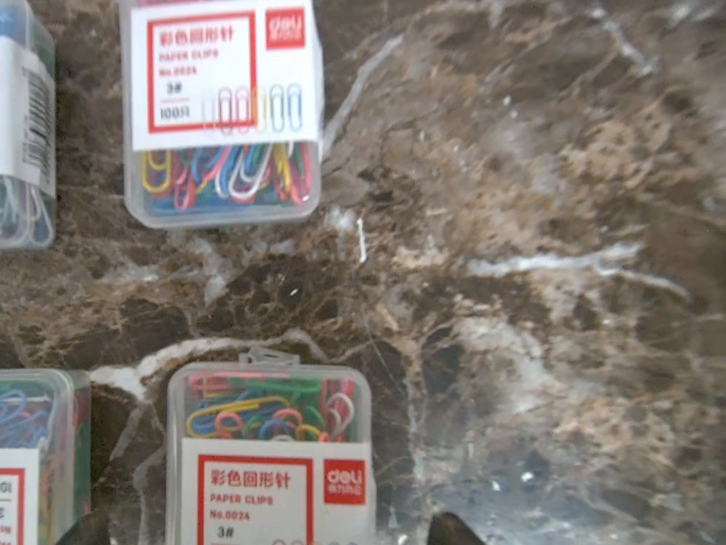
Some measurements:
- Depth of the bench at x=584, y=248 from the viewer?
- about 14.1 centimetres
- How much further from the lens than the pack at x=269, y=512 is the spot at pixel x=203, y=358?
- about 2.3 centimetres
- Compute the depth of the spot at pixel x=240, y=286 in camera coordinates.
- about 12.6 centimetres
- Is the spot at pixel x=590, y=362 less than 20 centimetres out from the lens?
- yes
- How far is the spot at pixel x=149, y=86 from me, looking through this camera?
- about 10.2 centimetres
